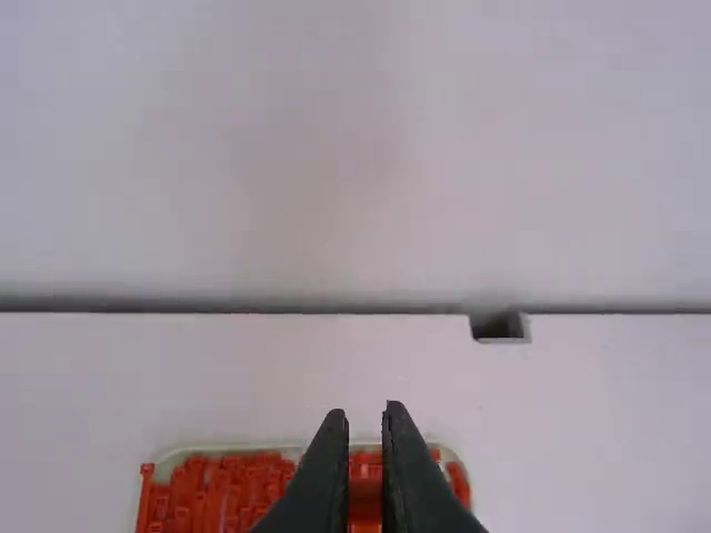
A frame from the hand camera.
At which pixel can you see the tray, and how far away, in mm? (223, 451), 346 millimetres
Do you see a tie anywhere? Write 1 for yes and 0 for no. 0
